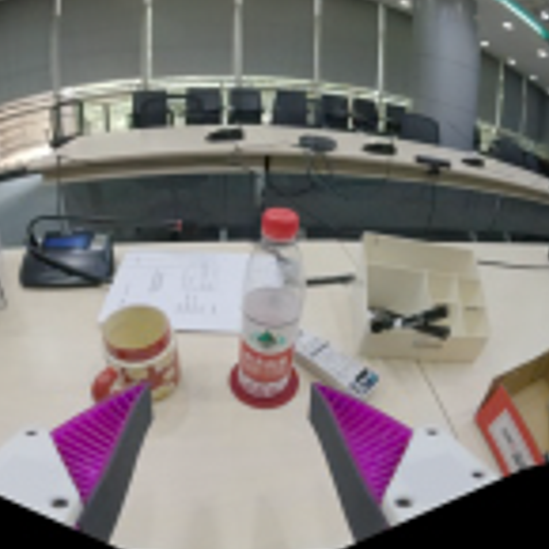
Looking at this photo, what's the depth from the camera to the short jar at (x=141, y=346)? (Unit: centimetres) Roughly 32.3 centimetres.
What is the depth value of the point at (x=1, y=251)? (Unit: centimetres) Maybe 60.4 centimetres.
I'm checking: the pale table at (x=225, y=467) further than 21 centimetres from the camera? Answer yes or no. yes
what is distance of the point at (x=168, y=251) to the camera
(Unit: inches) The depth is 25.2 inches.
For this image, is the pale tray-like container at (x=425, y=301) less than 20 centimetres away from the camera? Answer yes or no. no
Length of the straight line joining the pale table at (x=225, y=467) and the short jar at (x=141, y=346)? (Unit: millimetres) Just about 159 millimetres.
